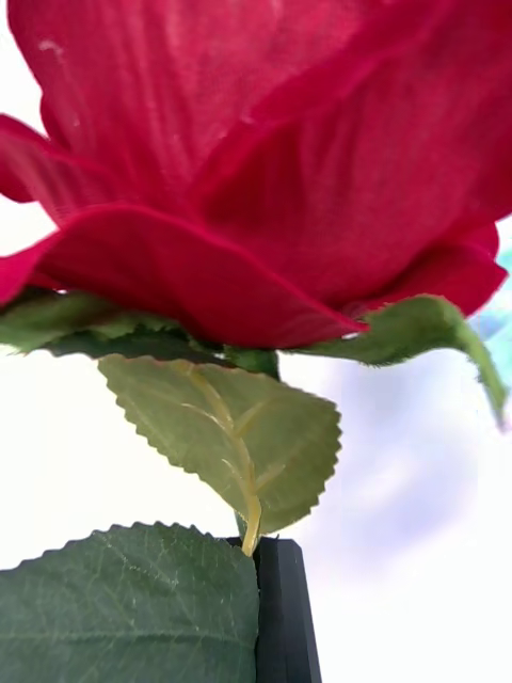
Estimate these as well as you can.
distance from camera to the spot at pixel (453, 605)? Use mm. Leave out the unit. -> 195
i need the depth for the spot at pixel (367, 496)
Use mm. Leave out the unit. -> 189
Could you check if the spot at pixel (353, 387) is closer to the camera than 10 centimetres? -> nope
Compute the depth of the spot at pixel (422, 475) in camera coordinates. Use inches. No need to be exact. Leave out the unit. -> 8
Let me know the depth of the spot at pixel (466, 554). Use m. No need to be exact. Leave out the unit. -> 0.20
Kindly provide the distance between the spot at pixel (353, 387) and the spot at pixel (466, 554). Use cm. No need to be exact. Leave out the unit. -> 10
